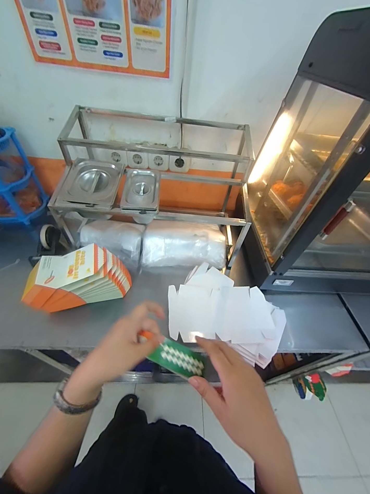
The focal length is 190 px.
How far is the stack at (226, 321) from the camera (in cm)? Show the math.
Endpoints: (167, 293), (283, 332)
Real size ≈ 37.6 cm
Size in pixels = √((283 - 167)² + (332 - 293)²) = 122 px
Depth = focal length × real size / size in pixels = 190 × 37.6 / 122 = 58.6 cm
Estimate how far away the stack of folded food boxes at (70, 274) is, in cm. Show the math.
Endpoints: (21, 298), (130, 275)
Real size ≈ 33.2 cm
Size in pixels = √((130 - 21)² + (298 - 275)²) = 111 px
Depth = focal length × real size / size in pixels = 190 × 33.2 / 111 = 56.8 cm
